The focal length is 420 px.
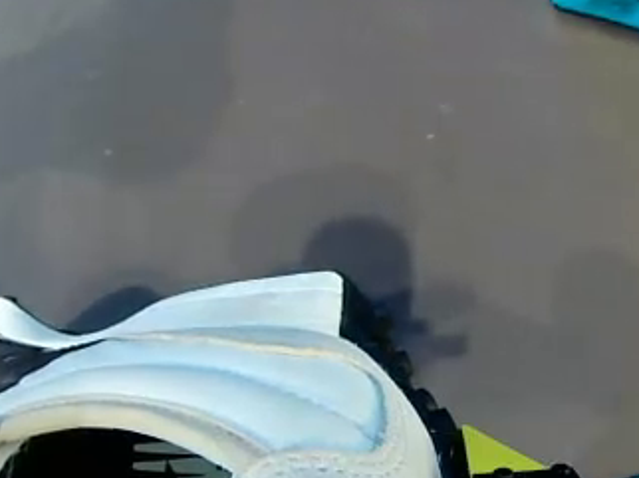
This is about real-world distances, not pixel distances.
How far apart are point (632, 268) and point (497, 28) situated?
21.0cm

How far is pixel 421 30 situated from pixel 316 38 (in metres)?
0.073

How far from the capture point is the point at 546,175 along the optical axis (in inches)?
10.08

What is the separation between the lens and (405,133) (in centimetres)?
26.5

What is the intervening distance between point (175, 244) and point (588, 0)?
345 millimetres

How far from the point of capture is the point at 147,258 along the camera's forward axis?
0.939 ft

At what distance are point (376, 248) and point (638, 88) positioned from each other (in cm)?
24.6

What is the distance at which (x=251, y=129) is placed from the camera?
0.904 ft

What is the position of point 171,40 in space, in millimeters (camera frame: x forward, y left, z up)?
(281, 120, 149)

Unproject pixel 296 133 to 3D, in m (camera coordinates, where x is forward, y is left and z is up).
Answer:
(0.273, 0.017, 0.069)

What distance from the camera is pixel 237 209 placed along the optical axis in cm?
27.8

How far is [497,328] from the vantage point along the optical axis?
0.263m

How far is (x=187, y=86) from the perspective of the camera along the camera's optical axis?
0.280 meters

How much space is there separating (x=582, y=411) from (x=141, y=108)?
0.410m

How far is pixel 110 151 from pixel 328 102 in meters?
0.169

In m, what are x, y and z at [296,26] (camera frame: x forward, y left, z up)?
(0.271, 0.024, 0.149)

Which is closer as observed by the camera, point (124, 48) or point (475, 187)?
point (475, 187)

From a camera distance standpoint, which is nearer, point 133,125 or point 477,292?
point 477,292

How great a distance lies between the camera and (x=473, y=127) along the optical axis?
260 millimetres

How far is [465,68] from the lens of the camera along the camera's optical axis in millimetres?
260

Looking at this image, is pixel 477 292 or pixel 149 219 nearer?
pixel 477 292
